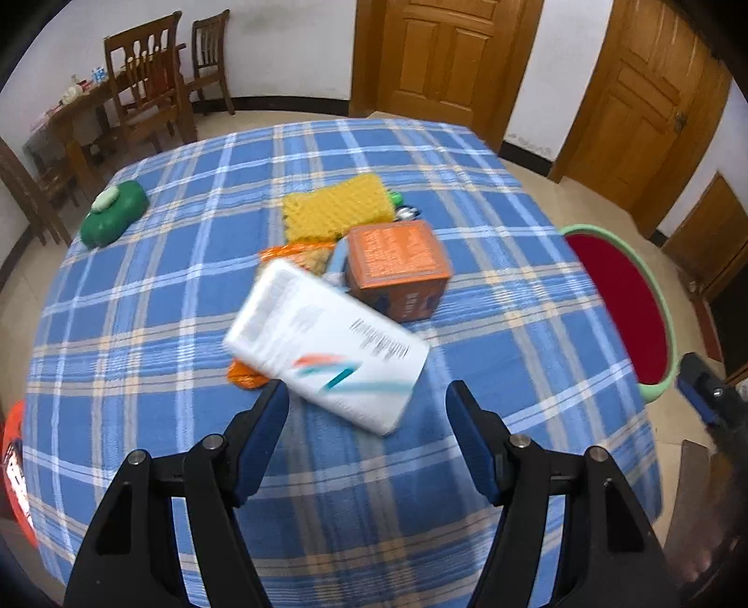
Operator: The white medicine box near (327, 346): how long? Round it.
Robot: 9 cm.
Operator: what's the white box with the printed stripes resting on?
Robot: It's resting partly on a shiny orange packet.
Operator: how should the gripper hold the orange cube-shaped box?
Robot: Lightly by opposite sides, don't crush it
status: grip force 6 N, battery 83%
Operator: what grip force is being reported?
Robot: The reported grip force is 6 N.
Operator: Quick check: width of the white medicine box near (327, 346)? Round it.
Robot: 6 cm.
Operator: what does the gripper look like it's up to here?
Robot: Reaching to pick up a tabletop item
